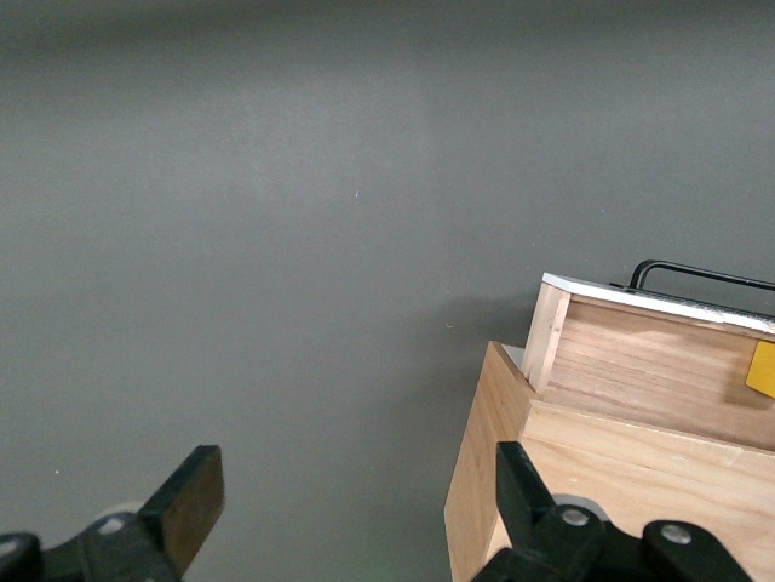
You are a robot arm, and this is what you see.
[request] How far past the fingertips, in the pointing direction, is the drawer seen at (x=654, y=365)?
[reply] 315 mm
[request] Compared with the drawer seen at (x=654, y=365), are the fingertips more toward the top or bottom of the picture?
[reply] bottom
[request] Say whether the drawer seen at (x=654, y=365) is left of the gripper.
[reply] no
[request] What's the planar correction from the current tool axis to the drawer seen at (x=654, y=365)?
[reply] right by 281 mm, then down by 37 mm
